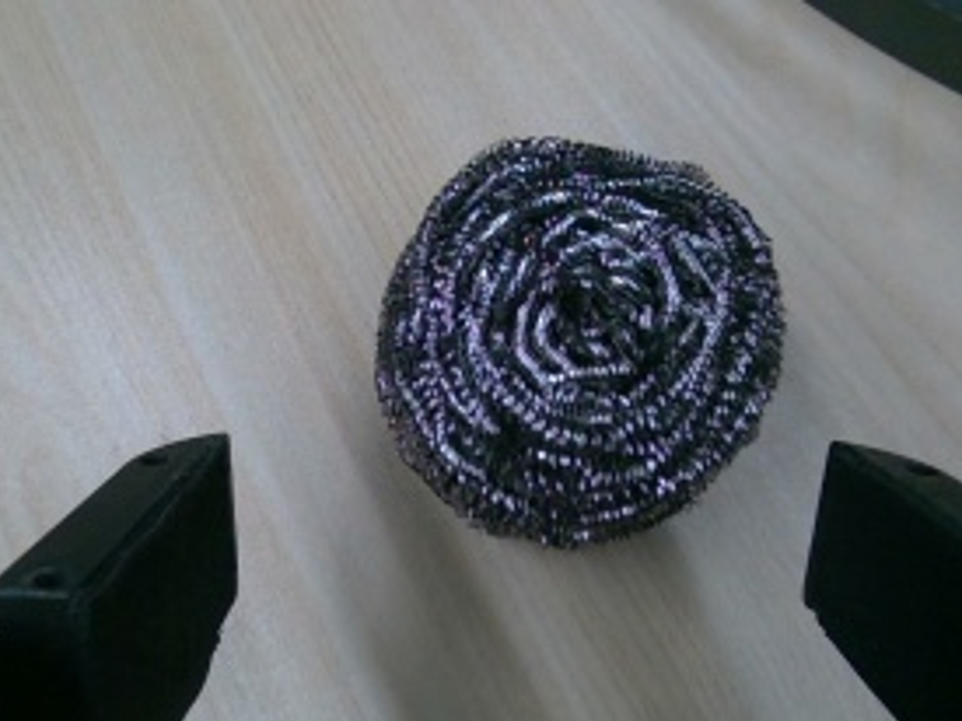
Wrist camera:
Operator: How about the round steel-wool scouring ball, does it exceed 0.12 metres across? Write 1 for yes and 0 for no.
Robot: 0
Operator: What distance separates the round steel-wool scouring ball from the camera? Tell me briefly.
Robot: 0.101 metres from the camera.
